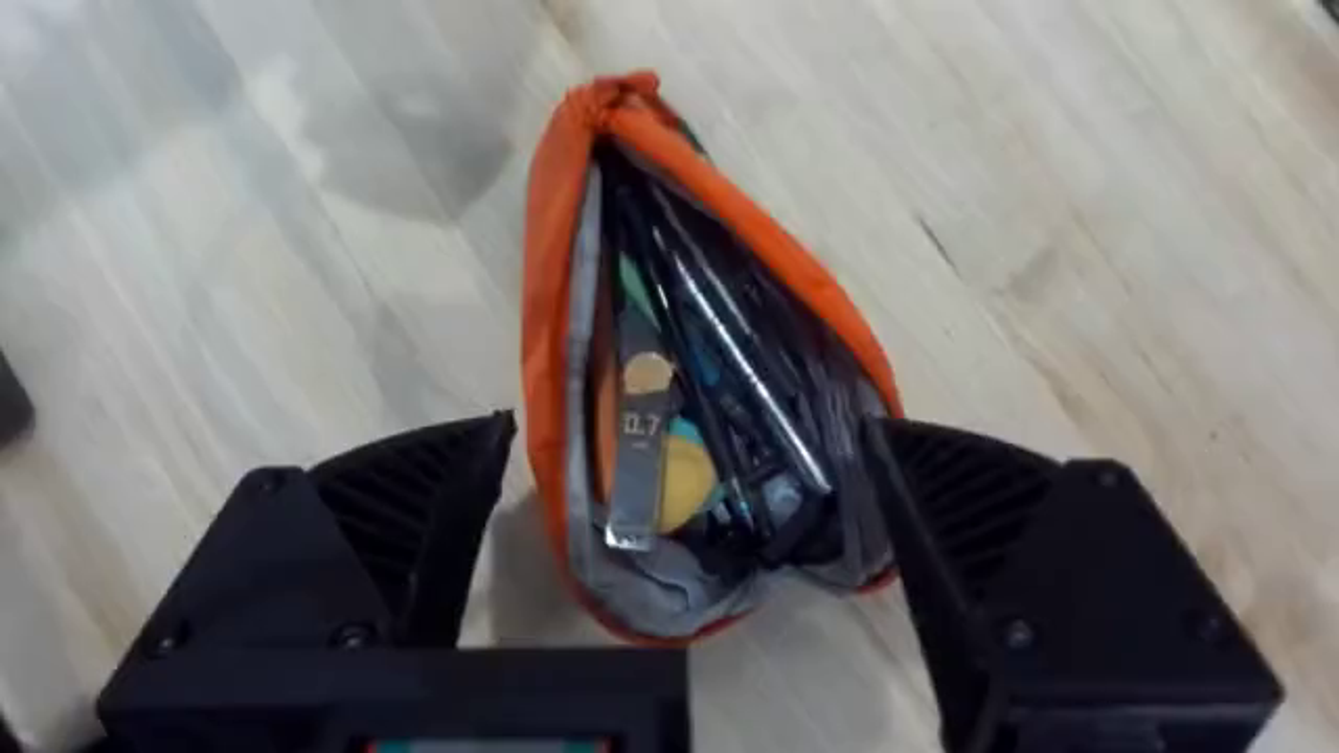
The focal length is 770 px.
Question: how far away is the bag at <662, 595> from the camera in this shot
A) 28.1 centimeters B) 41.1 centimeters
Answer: A

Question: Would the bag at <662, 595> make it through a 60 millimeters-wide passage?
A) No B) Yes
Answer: A

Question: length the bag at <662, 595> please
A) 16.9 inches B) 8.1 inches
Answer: B

